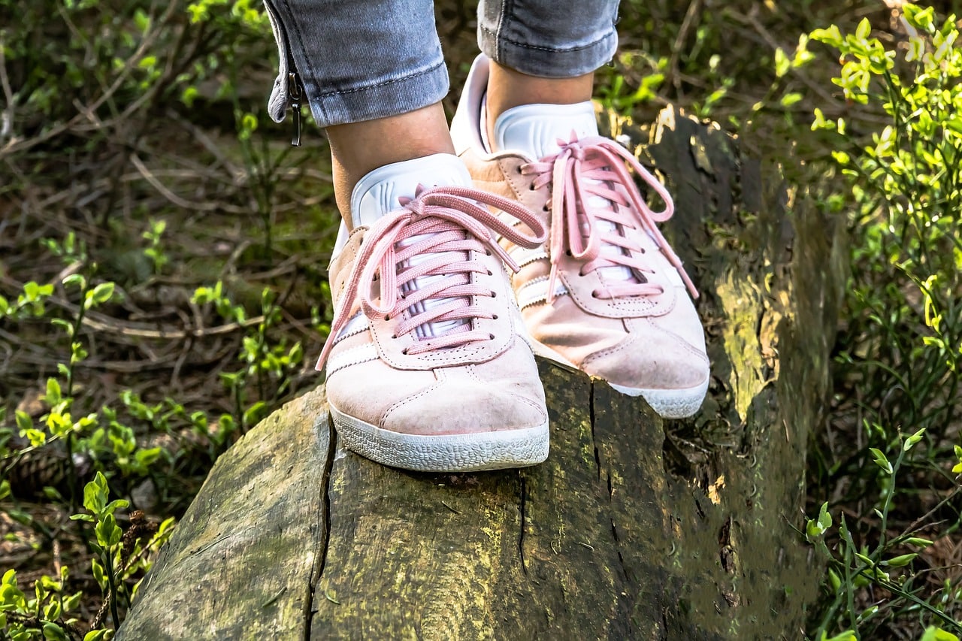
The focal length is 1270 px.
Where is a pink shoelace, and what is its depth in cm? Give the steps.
Pixel: (449, 260)
Edge pixels: (316, 366), (517, 202)
Size in the image = sqrt((517 - 316)^2 + (366 - 202)^2) = 259 px
Real size ≈ 12.0 cm
Distance = focal length * real size / size in the image = 1270 * 12.0 / 259 = 58.8 cm
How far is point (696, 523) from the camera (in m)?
0.573
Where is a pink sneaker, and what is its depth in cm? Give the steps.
Pixel: (590, 249)
Edge pixels: (477, 58), (685, 414)
Size in the image = sqrt((685 - 477)^2 + (414 - 58)^2) = 412 px
Real size ≈ 21.2 cm
Distance = focal length * real size / size in the image = 1270 * 21.2 / 412 = 65.3 cm
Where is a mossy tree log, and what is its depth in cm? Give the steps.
Pixel: (573, 507)
Edge pixels: (123, 634), (827, 352)
Size in the image = sqrt((827 - 123)^2 + (634 - 352)^2) = 758 px
Real size ≈ 33.4 cm
Distance = focal length * real size / size in the image = 1270 * 33.4 / 758 = 56.0 cm
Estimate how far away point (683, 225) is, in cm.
77.3
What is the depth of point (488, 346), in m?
0.578
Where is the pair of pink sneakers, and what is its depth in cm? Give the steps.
Pixel: (491, 318)
Edge pixels: (332, 414), (658, 182)
Size in the image = sqrt((658 - 332)^2 + (414 - 182)^2) = 400 px
Real size ≈ 19.0 cm
Distance = focal length * real size / size in the image = 1270 * 19.0 / 400 = 60.3 cm
